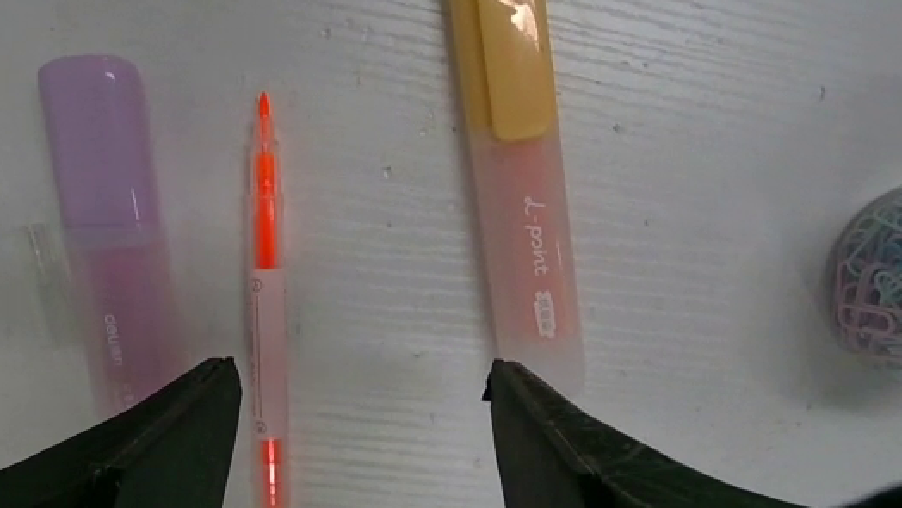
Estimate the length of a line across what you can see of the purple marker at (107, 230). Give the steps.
Physical size ≈ 2.4 cm
Edges: (64, 238), (159, 222)
Size in pixels = √((159 - 64)² + (238 - 222)²) = 96 px
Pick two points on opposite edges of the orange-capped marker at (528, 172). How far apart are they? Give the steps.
Physical size ≈ 2.4 cm
Edges: (473, 179), (564, 169)
Size in pixels = √((564 - 473)² + (179 - 169)²) = 92 px
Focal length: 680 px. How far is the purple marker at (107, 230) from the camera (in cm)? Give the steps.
Depth = focal length × physical size / size in pixels = 680 × 2.4 / 96 = 17.0 cm
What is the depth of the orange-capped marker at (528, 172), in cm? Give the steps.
Depth = focal length × physical size / size in pixels = 680 × 2.4 / 92 = 17.7 cm
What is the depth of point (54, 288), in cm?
18.3
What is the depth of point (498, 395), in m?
0.14
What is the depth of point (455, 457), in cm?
20.1
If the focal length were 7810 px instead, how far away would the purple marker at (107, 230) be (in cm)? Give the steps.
Depth = focal length × physical size / size in pixels = 7810 × 2.4 / 96 = 195.2 cm
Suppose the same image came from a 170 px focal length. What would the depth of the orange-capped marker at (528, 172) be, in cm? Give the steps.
Depth = focal length × physical size / size in pixels = 170 × 2.4 / 92 = 4.4 cm
